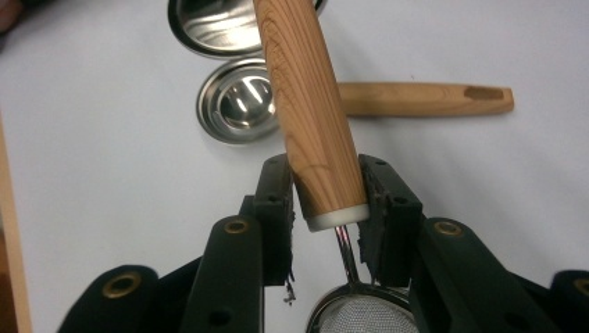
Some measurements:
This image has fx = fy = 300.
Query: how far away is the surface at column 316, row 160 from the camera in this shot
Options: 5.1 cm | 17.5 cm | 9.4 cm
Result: 9.4 cm
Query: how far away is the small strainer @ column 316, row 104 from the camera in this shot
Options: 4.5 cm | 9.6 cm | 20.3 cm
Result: 9.6 cm
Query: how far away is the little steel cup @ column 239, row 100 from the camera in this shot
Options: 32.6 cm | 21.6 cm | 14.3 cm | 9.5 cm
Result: 21.6 cm
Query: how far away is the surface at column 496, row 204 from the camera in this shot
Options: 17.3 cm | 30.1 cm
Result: 17.3 cm
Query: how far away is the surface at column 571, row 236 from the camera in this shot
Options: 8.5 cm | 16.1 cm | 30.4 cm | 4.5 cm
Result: 16.1 cm
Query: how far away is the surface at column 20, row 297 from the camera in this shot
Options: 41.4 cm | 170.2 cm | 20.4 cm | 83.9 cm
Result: 20.4 cm
